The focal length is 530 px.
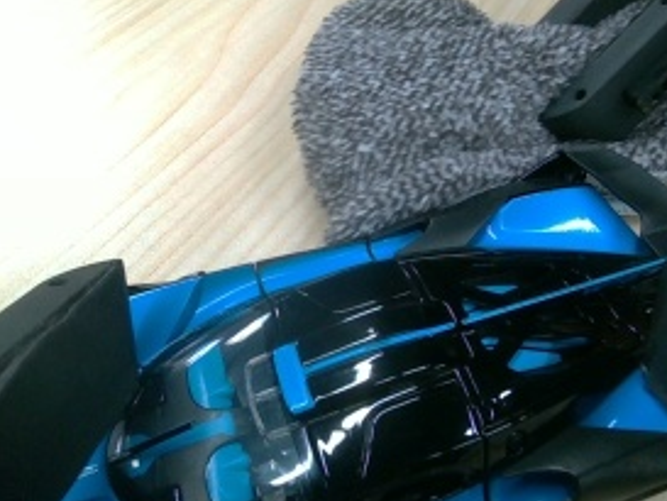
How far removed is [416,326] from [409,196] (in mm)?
37

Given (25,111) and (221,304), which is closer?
(221,304)

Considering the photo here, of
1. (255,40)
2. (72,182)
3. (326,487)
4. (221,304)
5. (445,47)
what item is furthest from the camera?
(255,40)

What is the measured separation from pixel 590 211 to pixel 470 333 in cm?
4.5

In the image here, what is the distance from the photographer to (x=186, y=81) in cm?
18.1

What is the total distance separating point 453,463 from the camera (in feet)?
0.268

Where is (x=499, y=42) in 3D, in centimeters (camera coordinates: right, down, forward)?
(4.1, -5.1, 12.9)

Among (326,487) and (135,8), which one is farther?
(135,8)

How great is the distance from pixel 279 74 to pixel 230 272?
100 mm

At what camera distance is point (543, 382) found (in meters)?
0.089

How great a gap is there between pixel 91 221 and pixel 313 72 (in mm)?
72

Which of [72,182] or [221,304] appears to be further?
[72,182]

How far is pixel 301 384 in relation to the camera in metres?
0.083

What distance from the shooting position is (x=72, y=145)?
0.530 feet

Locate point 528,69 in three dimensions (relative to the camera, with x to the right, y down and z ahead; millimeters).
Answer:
(48, -44, 129)

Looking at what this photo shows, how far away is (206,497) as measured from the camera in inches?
3.26

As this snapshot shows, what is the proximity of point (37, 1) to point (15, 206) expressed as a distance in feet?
0.355

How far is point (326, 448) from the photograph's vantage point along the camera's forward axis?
80 millimetres

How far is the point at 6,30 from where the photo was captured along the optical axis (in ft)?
0.639

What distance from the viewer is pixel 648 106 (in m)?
0.130

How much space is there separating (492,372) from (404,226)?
0.133 ft

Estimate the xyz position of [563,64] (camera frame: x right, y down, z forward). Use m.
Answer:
(0.057, -0.046, 0.130)

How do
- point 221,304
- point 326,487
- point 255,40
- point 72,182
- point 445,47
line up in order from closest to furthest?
point 326,487 → point 221,304 → point 445,47 → point 72,182 → point 255,40
